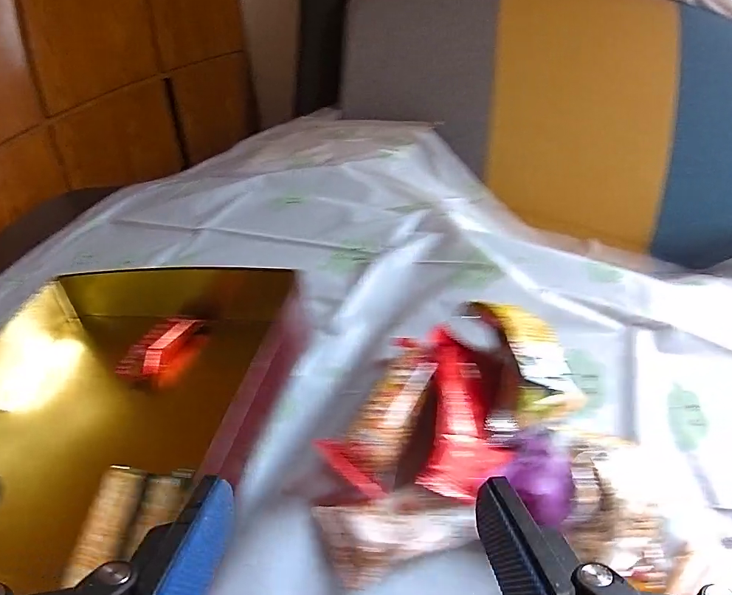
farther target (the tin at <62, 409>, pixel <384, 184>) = pixel <384, 184>
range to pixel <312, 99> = 115.2 cm
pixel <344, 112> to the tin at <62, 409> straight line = 94.3 cm
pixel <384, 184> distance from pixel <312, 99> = 71.0 cm
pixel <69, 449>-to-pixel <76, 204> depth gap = 48.8 cm
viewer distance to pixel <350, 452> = 23.2 cm
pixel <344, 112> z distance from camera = 104.8 cm
